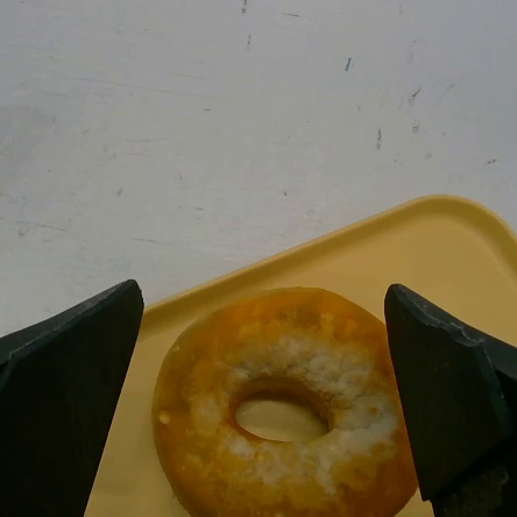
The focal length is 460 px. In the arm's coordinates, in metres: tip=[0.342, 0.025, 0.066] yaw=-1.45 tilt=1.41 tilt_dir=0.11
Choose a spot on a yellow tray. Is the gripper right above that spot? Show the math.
Yellow tray: at (454, 250)
Spot straight below the gripper: (259, 309)
Offset right in the picture: about 0.093 m
Offset up in the picture: about 0.047 m
Picture right, in the arm's axes = (cos(yaw), sin(yaw)) = (cos(-1.45), sin(-1.45)) = (0.121, -0.993)
Picture up, in the arm's axes = (-sin(yaw), cos(yaw)) = (0.993, 0.121)
Move = offset right * picture right + offset up * picture up = 0.093 * (0.121, -0.993) + 0.047 * (0.993, 0.121) = (0.058, -0.087) m
Target = tip + move = (0.342, 0.025) + (0.058, -0.087) = (0.400, -0.062) m
Length of the move = sqrt(0.058^2 + (-0.087)^2) = 0.105 m
Lined up (within 0.02 m)? 0.105 >= 0.02, so no
